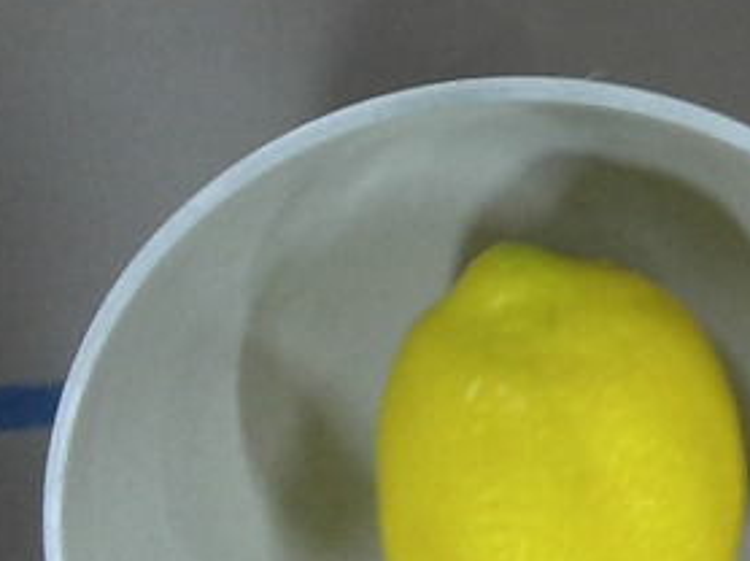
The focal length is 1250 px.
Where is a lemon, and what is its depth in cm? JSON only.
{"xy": [557, 449], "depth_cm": 20.7}
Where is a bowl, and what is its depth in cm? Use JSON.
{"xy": [209, 476], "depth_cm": 23.0}
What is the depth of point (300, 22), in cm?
24.4
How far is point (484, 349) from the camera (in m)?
0.21
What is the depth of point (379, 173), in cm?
23.4
